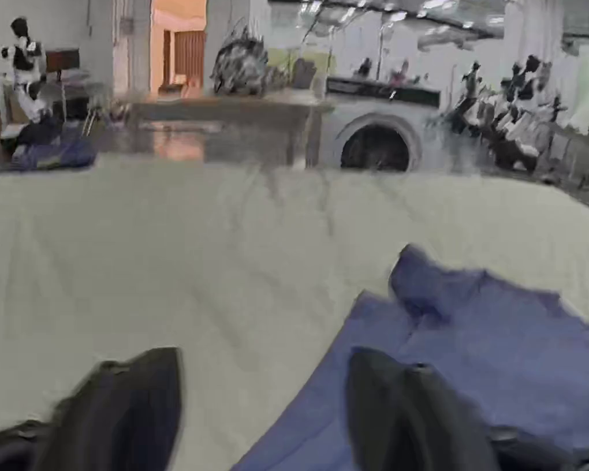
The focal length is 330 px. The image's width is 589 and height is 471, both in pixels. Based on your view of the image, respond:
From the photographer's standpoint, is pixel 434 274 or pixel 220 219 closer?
pixel 434 274

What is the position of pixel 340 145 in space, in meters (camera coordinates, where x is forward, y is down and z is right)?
(1.496, -0.420, 0.220)

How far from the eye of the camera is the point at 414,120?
4.709 ft

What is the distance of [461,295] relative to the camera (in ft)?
1.494

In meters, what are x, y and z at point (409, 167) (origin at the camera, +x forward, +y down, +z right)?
(1.569, -0.329, 0.582)

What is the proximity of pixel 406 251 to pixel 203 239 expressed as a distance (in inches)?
13.19

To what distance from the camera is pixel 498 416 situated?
0.293 meters

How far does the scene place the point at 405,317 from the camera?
42.6cm

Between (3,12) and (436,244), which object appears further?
(3,12)

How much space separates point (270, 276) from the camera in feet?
1.596

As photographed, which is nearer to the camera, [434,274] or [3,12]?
[434,274]

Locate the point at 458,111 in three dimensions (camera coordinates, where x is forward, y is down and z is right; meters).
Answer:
(6.011, -2.470, 3.456)

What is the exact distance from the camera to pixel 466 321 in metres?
0.426

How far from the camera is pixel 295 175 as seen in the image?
0.929 m

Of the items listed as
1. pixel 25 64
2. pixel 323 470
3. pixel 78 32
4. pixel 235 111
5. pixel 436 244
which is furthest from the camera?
pixel 78 32

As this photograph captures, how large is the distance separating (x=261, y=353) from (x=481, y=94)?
285.30 inches

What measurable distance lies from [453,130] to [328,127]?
5.933m

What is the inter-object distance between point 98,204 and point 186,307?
0.386 m

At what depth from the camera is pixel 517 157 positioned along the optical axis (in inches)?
142.46

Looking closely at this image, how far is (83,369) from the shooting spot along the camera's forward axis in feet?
0.943

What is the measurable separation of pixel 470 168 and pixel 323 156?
312.5 centimetres

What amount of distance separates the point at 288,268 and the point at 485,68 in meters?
7.559

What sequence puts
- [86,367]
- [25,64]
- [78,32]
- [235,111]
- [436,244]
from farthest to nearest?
1. [78,32]
2. [25,64]
3. [235,111]
4. [436,244]
5. [86,367]
